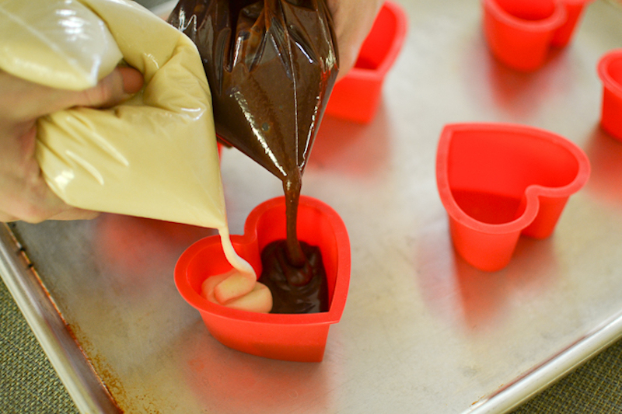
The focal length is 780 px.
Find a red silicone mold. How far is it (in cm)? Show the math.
Position in the image: (249, 247)
Endpoints: (207, 328), (346, 230)
Size in the image = √((346 − 207)² + (328 − 230)²) = 170 px
Actual size ≈ 6.6 cm
Distance from the camera = focal length × actual size / size in the image = 780 × 6.6 / 170 = 30.3 cm
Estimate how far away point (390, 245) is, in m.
0.35
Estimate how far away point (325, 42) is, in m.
0.29
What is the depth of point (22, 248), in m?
0.34
